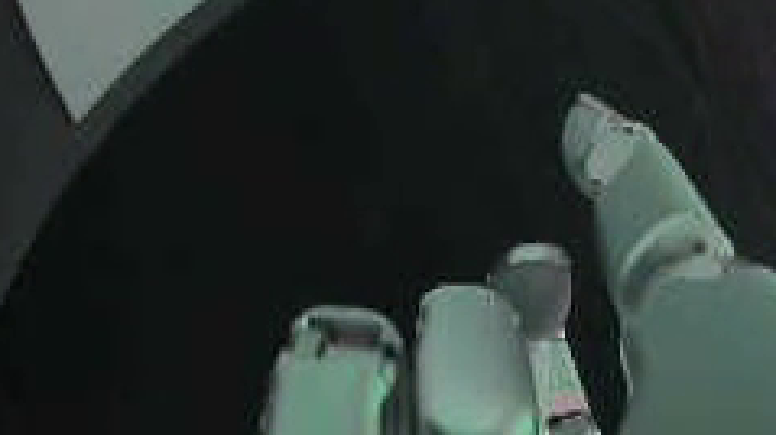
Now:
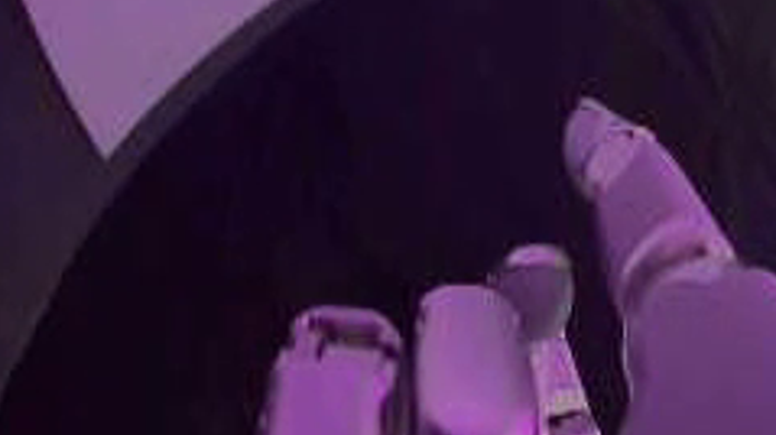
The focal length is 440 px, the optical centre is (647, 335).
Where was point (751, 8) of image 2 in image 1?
[740, 4]
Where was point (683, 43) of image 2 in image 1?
[670, 37]
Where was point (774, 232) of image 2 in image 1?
[764, 229]
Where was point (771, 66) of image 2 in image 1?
[758, 63]
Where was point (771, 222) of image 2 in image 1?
[755, 218]
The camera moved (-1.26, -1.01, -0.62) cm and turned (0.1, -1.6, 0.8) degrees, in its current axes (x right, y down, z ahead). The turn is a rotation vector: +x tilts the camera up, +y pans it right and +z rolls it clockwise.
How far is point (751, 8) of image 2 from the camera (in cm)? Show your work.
Same point in image 1: (740, 4)
Lens distortion: too large to triangulate
Depth by eye ~ 110.8 cm
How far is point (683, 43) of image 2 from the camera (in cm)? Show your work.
Same point in image 1: (670, 37)
Lens distortion: too large to triangulate
Depth by eye ~ 89.9 cm
